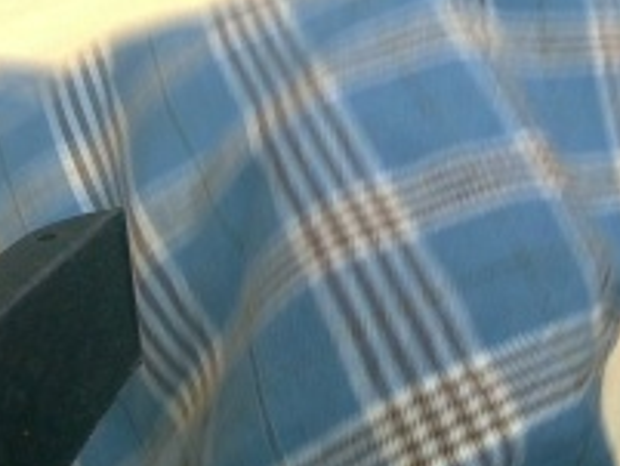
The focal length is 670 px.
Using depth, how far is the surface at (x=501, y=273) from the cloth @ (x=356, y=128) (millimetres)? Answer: 35 mm
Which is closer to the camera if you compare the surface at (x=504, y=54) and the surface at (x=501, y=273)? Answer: the surface at (x=501, y=273)
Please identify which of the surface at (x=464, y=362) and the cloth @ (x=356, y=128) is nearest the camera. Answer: the surface at (x=464, y=362)
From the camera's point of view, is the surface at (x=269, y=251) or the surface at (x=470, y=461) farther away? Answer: the surface at (x=269, y=251)
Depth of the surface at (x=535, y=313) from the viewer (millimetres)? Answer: 96 mm
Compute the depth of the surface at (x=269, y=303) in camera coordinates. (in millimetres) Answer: 103 mm
